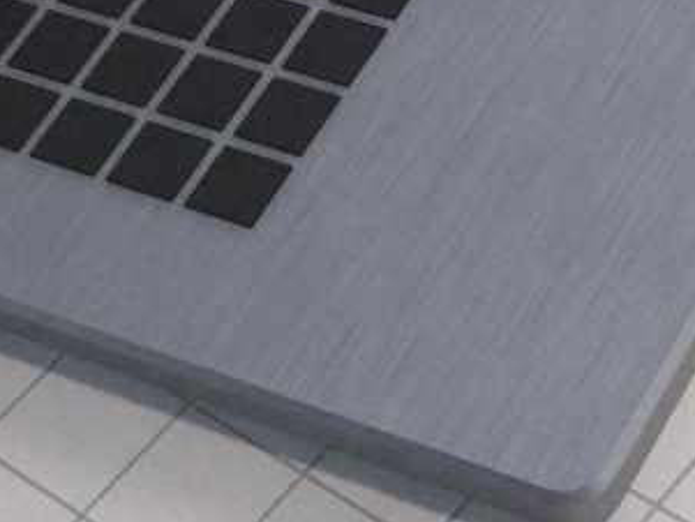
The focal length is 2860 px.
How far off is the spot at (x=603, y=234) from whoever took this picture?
Roughly 53.6 centimetres from the viewpoint.
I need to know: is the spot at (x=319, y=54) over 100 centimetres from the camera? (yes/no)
no
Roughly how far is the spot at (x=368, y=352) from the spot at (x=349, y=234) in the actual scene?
They're about 2.9 centimetres apart.
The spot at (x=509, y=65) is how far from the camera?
56.8 centimetres.
